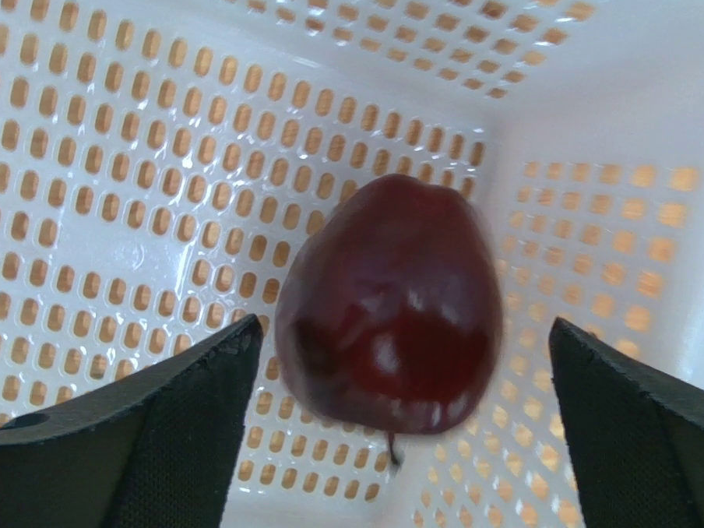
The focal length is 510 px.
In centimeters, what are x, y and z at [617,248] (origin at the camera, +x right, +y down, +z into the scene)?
(8.1, -0.5, 14.7)

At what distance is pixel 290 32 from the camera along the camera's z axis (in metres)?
0.19

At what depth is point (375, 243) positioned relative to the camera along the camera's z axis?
0.14 meters

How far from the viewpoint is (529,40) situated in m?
0.15

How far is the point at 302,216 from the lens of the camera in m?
0.21

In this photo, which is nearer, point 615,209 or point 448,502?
point 615,209

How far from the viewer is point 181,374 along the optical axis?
101mm

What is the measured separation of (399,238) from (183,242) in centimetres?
10.2

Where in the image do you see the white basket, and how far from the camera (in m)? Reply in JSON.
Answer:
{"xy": [78, 155], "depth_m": 0.203}

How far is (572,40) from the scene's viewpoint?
147 millimetres

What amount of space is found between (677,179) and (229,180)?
0.519 feet

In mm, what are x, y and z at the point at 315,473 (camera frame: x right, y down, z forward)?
(-16, 94, 230)

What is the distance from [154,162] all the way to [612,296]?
0.17 meters

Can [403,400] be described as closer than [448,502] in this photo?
Yes

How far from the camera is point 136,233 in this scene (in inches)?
8.18

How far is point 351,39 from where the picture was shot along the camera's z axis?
0.19 metres

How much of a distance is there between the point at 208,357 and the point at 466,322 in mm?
71

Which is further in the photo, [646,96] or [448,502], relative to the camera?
[448,502]
